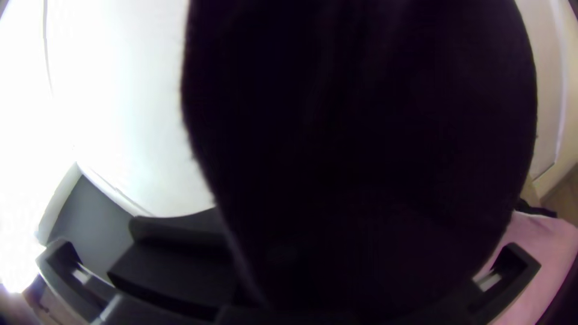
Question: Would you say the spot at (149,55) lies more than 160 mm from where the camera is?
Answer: Yes

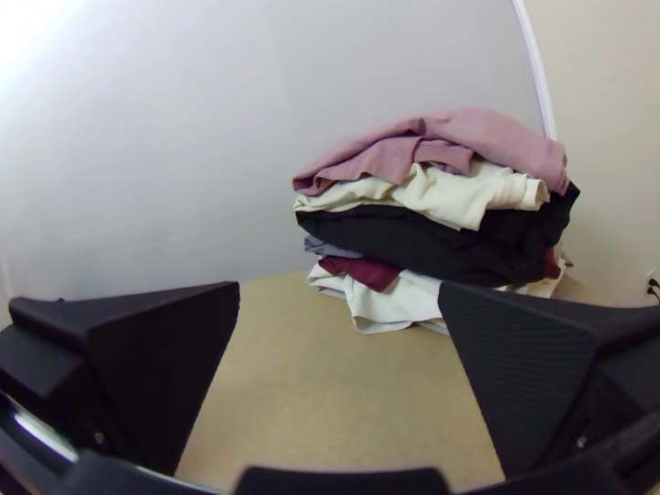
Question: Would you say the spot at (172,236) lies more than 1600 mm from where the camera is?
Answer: No

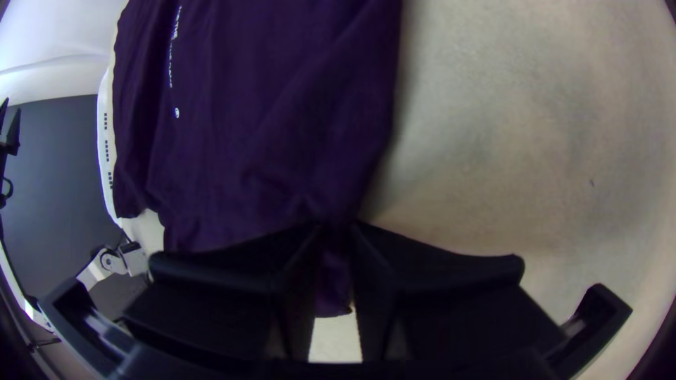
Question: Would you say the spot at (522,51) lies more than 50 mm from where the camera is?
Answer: Yes

